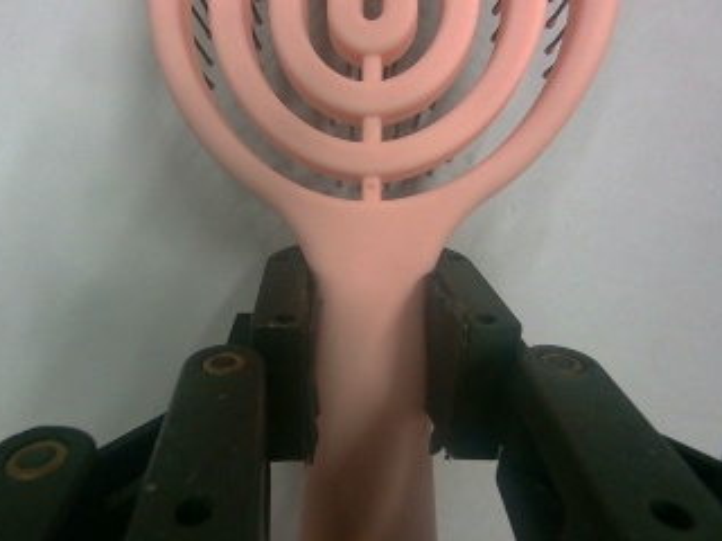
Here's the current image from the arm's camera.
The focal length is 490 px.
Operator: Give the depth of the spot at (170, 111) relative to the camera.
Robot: Around 109 millimetres.
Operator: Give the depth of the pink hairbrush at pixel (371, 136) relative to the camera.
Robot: Around 72 millimetres.
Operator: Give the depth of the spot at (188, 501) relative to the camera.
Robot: Around 44 millimetres.
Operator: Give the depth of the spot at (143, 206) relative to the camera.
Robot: Around 108 millimetres.
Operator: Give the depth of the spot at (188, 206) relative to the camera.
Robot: Around 109 millimetres.
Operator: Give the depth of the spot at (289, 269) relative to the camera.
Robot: Around 81 millimetres.
